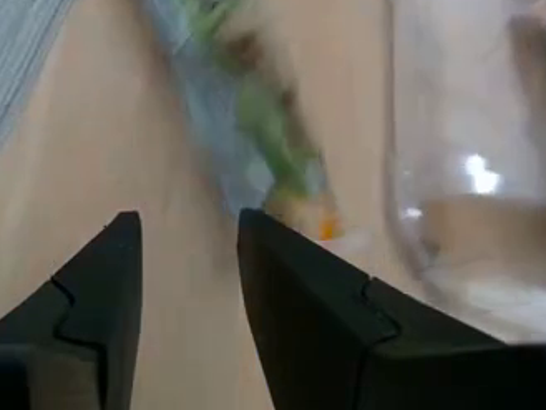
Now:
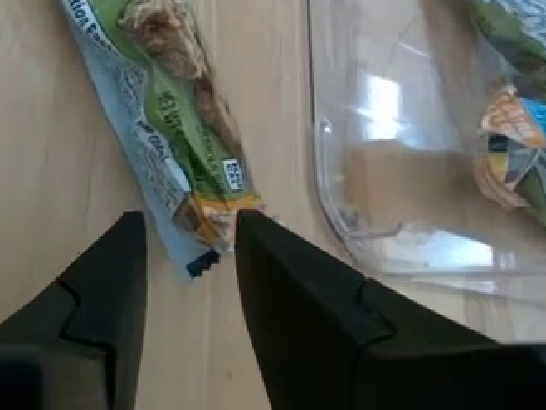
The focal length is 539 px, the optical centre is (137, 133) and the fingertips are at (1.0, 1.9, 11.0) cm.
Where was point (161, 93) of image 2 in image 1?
[247, 100]
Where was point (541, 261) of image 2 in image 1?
out of view
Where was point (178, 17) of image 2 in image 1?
[266, 36]
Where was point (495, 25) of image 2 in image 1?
out of view
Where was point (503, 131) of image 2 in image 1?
out of view
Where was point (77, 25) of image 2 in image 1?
[172, 41]
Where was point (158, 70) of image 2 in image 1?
[247, 79]
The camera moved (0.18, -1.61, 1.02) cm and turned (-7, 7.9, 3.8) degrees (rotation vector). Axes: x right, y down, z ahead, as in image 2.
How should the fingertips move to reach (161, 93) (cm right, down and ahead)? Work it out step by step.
Same point in image 1: (247, 100)
Lens distortion: small
With the camera's turn undone = (247, 100) rotated by (7, -7.9, -3.8) degrees = (168, 29)
Shift in y = 29 - 93 = -64 px
Pixels from centre = 29 - 133 = -104 px
Depth = (focal length * move down - pixels from centre * move ahead) / shift = (539 * (-1.61) - (-104) * 1.02) / (-64) = (-867.79 - (-106.08)) / (-64) = -761.71 / (-64) = 11.9 cm
Right of the camera = (x - centre x) * depth / focal length = (161 - 137) * 11.9 / 539 = 0.5 cm
Down from the camera = (y - centre y) * depth / focal length = (93 - 133) * 11.9 / 539 = -0.9 cm
Offset = (right, down, depth) - fingertips = (0.5, -0.9, 11.9) - (1.0, 1.9, 11.0) = (-0.5, -2.8, 0.9) cm
If I closed now, would that point be between the fingertips? no
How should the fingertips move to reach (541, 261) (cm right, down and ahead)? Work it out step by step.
Same point in image 1: out of view, so can't triangulate
Depth by eye: about 19.2 cm
Right of the camera: about 14.6 cm
Down from the camera: about 4.6 cm
Offset = (right, down, depth) - fingertips = (14.6, 4.6, 19.2) - (1.0, 1.9, 11.0) = (13.6, 2.7, 8.2) cm
If I closed now, would that point be between the fingertips? no
